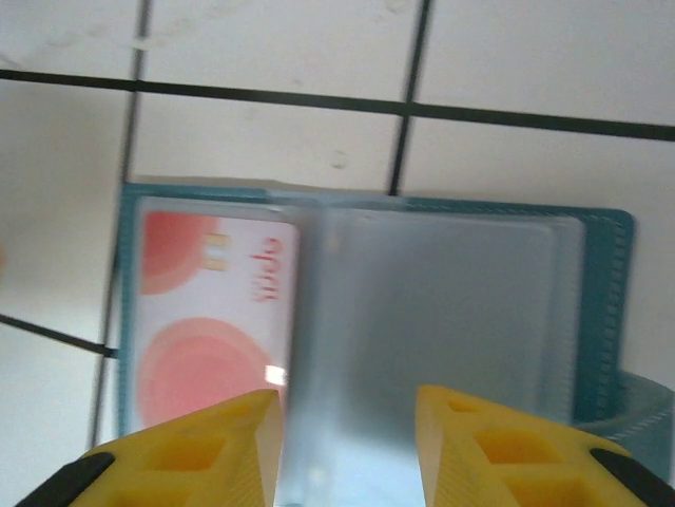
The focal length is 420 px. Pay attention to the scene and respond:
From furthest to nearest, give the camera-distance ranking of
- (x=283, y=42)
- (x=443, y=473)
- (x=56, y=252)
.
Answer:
(x=56, y=252)
(x=283, y=42)
(x=443, y=473)

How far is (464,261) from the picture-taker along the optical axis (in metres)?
0.12

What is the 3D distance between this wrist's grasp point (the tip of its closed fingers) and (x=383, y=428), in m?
0.04

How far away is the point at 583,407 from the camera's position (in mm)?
109

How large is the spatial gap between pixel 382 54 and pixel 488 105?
1.38 inches

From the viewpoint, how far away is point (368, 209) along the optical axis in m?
0.12

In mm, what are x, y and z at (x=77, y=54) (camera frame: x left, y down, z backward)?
(99, -77, -157)

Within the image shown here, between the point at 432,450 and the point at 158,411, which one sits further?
the point at 158,411

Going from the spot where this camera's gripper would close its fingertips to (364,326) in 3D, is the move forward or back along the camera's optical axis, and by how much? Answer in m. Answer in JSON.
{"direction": "forward", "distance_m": 0.029}

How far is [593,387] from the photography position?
10.9 cm

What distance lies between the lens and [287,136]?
5.27 inches

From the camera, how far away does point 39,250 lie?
16.6 centimetres

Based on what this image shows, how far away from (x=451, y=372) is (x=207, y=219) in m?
0.09

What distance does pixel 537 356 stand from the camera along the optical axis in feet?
0.36

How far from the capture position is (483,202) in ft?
0.38

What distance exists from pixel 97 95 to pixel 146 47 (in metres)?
0.03

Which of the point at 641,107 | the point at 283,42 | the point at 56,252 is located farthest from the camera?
the point at 56,252

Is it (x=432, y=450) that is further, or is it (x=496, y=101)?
(x=496, y=101)

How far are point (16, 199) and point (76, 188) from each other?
0.105 feet

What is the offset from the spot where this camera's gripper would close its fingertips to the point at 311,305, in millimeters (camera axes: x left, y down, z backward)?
(10, -20, -32)

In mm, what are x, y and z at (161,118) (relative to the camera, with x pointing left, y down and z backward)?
(62, -49, -147)

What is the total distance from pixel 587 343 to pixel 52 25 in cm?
21.5

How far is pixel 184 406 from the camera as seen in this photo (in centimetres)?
13.6

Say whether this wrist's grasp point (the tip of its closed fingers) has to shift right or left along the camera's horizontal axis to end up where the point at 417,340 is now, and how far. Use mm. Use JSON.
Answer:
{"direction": "right", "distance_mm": 21}

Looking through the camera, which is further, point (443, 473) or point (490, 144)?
point (490, 144)

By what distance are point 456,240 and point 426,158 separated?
26 mm

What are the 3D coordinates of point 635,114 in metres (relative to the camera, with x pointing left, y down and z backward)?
(-0.077, -0.037, -0.106)
